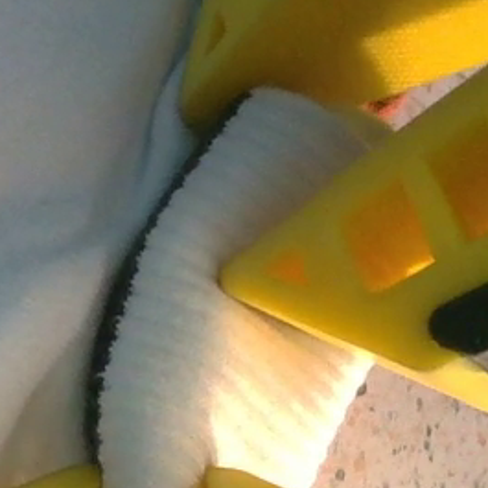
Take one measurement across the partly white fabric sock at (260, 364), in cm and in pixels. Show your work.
True size ≈ 3.7 cm
Edges: (121, 294), (346, 408)
Size in the image = √((346 − 121)² + (408 − 294)²) = 252 px
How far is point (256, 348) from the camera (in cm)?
9.8
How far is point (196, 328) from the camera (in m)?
0.095
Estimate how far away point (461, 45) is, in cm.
10.9
